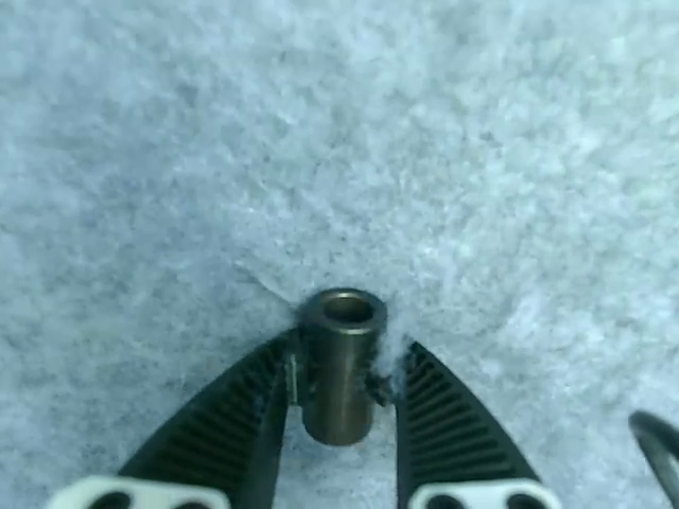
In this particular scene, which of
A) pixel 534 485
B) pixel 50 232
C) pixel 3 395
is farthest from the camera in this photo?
pixel 3 395

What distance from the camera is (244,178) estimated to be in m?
0.096

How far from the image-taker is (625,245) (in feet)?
0.329

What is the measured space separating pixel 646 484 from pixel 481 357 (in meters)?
0.068

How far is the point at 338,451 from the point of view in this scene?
0.133m

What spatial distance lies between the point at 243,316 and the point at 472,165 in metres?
0.061

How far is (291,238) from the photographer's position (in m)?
0.102

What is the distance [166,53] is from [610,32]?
78 mm

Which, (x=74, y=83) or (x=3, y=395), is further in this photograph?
(x=3, y=395)

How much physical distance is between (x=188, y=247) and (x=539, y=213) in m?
0.074

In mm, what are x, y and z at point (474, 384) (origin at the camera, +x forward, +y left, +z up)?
(119, -31, -32)

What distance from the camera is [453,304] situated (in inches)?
4.28

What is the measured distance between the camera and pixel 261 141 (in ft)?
0.304

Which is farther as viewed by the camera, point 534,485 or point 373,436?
point 373,436

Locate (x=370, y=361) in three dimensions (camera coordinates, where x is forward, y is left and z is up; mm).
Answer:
(105, -4, -23)

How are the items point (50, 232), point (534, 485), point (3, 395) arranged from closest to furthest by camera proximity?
point (534, 485), point (50, 232), point (3, 395)

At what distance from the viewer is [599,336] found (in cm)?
11.1

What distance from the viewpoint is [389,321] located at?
0.111 m

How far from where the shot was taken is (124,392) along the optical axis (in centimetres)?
12.4

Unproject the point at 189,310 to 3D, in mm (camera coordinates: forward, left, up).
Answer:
(112, 38, -13)

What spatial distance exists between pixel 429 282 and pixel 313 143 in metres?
0.039

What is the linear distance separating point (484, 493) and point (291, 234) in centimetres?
6.0

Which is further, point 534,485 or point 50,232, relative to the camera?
point 50,232
